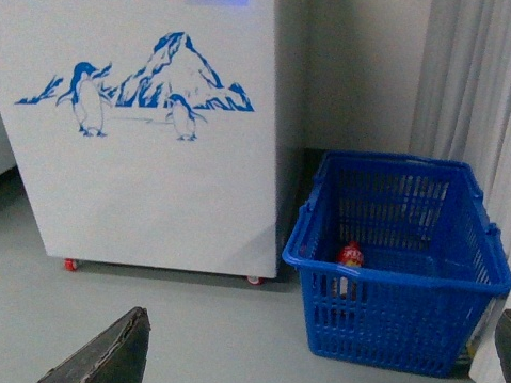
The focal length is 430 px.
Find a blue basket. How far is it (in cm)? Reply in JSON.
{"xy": [405, 312], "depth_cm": 69.2}
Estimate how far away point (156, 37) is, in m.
0.676
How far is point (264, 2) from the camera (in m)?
0.635
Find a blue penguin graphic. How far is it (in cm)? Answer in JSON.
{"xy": [85, 95], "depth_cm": 74.1}
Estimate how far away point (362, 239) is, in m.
1.043
